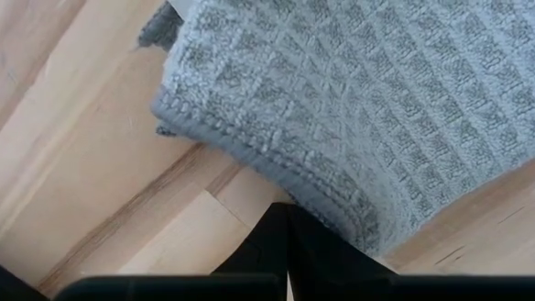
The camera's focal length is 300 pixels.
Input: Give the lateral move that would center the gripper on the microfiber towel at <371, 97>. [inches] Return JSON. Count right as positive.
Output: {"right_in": 0.9}
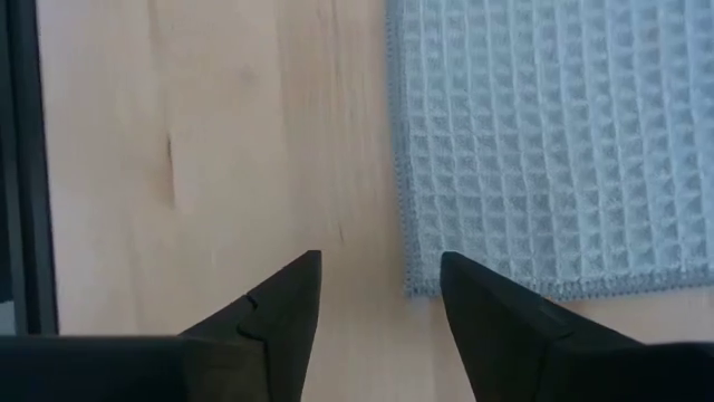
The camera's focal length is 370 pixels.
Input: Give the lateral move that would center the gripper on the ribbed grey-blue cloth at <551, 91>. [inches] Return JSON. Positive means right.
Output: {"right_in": 2.1}
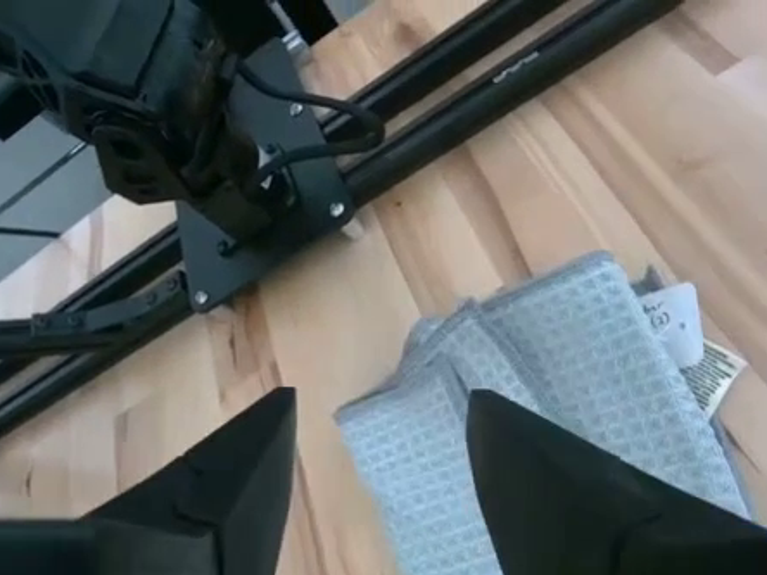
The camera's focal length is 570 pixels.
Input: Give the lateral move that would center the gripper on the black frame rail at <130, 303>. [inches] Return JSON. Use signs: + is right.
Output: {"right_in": -6.2}
